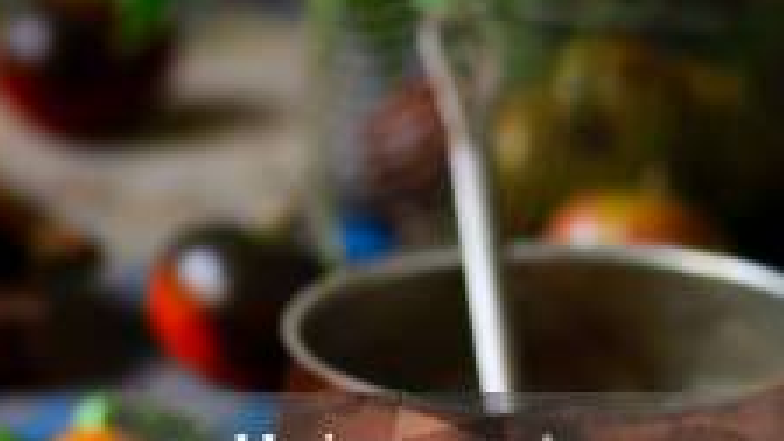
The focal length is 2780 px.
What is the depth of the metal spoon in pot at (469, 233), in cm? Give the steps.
Edge pixels: (437, 13), (508, 409)
Physical span: about 15.2 cm
Span in pixels = sqrt((508 - 437)^2 + (409 - 13)^2) = 402 px
Distance from the camera = focal length * physical span / span in pixels = 2780 * 15.2 / 402 = 105.1 cm
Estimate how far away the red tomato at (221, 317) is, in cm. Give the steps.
Edge pixels: (147, 274), (317, 274)
Physical span: about 7.6 cm
Span in pixels = 317 - 147 = 170 px
Distance from the camera = focal length * physical span / span in pixels = 2780 * 7.6 / 170 = 124.3 cm
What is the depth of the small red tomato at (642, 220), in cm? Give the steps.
Edge pixels: (544, 230), (718, 235)
Physical span: about 8.1 cm
Span in pixels = sqrt((718 - 544)^2 + (235 - 230)^2) = 174 px
Distance from the camera = focal length * physical span / span in pixels = 2780 * 8.1 / 174 = 129.4 cm
